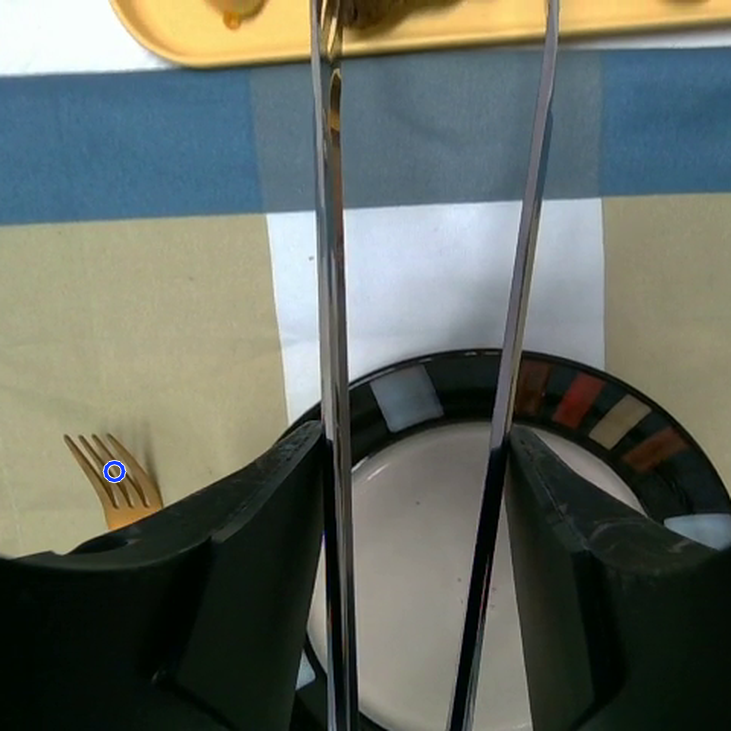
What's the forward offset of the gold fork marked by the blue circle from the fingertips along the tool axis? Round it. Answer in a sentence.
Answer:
To be level with the gold fork marked by the blue circle, the gripper must still advance 5 centimeters.
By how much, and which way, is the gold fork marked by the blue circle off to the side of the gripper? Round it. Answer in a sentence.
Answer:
The left-right offset of the gold fork marked by the blue circle with respect to the end effector is 14 centimeters left.
